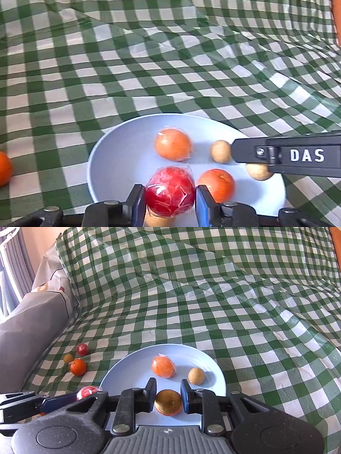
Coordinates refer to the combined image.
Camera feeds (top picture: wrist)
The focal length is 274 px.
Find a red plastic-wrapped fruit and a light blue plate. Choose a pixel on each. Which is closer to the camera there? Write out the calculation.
Red plastic-wrapped fruit: at (169, 196), depth ≈ 13.8 cm
Light blue plate: at (113, 159), depth ≈ 28.1 cm
Depths: 13.8 < 28.1
Answer: red plastic-wrapped fruit
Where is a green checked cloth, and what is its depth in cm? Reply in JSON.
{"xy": [142, 47], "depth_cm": 54.6}
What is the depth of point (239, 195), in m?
0.278
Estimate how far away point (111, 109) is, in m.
0.376
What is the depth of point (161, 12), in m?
0.620
